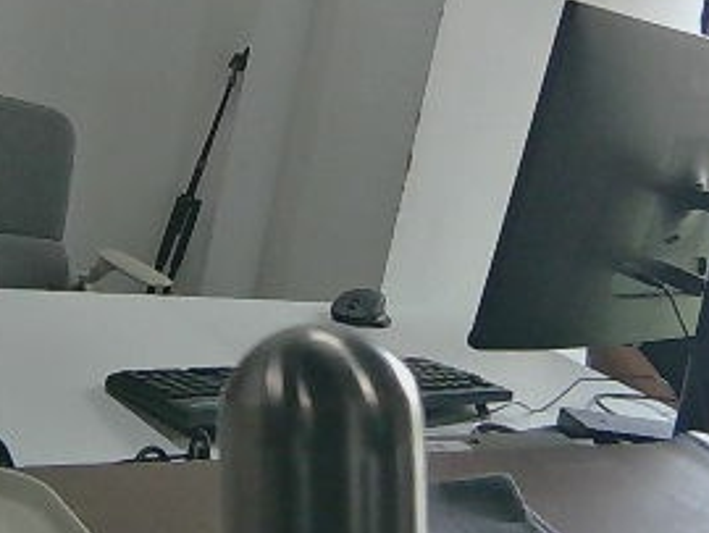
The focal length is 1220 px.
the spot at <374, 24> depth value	2.56 metres
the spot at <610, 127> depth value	1.14 metres
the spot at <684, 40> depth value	1.19 metres
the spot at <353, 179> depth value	2.60 metres
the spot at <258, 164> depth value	2.72 metres
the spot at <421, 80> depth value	2.47 metres
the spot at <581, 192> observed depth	1.14 metres
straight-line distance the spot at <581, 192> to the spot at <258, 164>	1.65 metres
